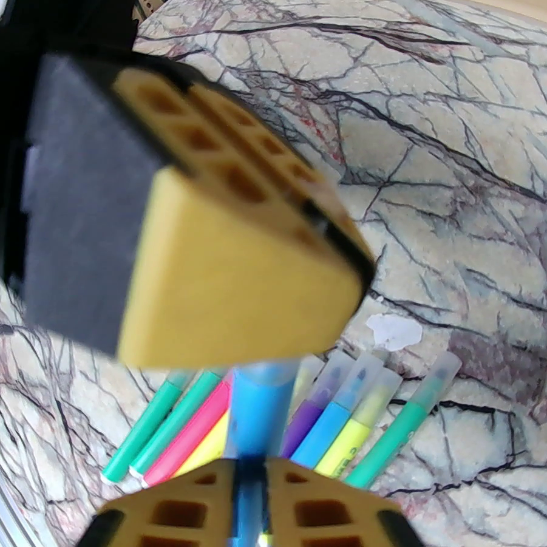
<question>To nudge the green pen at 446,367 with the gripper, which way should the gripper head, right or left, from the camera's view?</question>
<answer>right</answer>
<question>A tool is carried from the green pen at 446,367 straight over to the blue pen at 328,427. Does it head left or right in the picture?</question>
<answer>left</answer>
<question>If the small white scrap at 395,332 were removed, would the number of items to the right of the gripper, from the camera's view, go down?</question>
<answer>yes</answer>
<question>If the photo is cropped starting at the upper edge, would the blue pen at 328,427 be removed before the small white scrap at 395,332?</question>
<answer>no</answer>
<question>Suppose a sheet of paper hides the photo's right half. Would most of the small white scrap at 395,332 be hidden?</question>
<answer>yes</answer>
